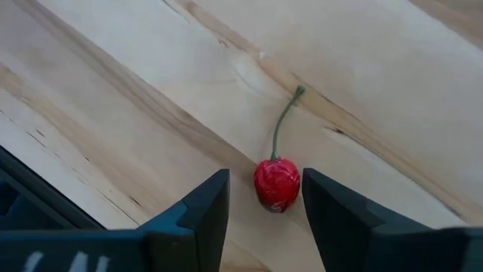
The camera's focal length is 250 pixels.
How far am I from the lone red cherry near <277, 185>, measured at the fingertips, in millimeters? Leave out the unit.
5
